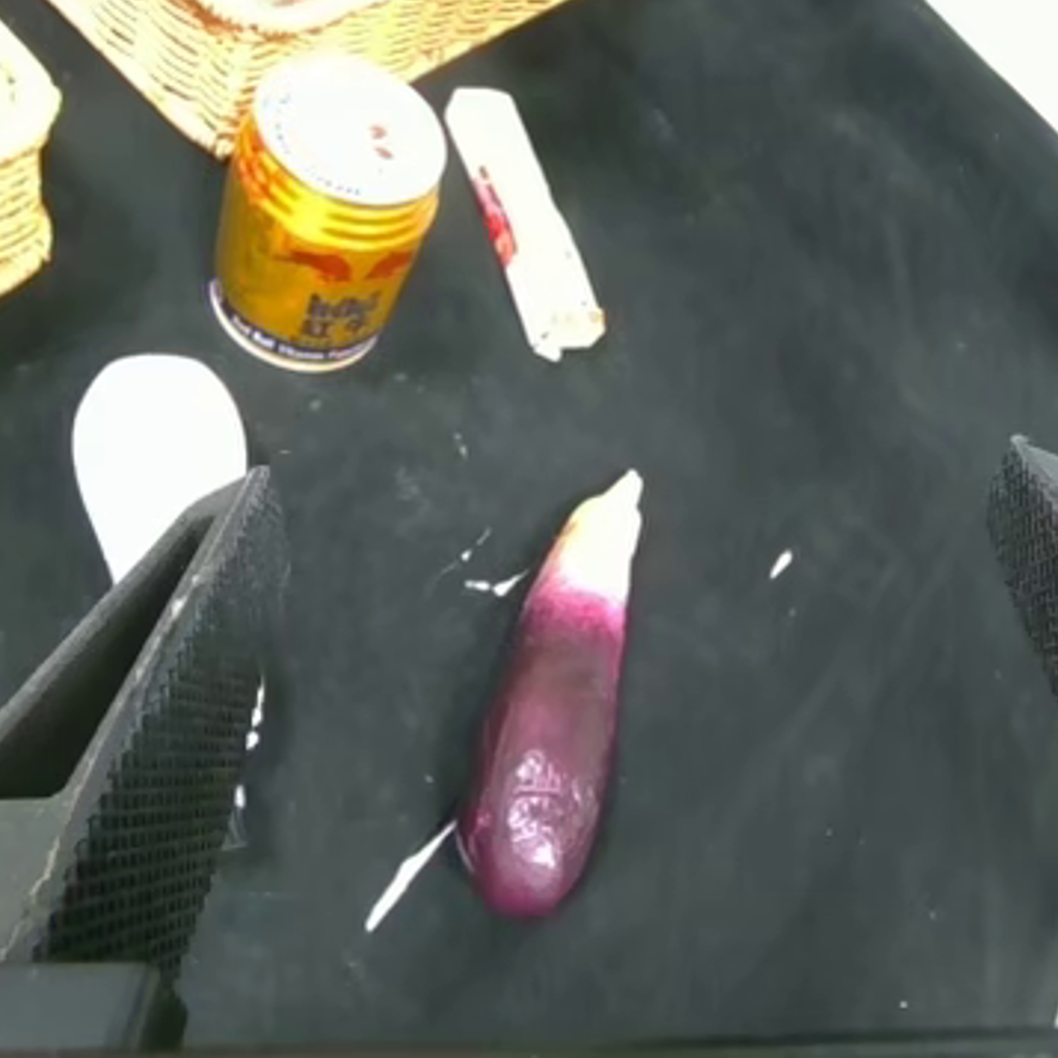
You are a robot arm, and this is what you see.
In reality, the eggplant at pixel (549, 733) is 0.037 m wide.
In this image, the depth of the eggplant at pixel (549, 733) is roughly 0.285 m.
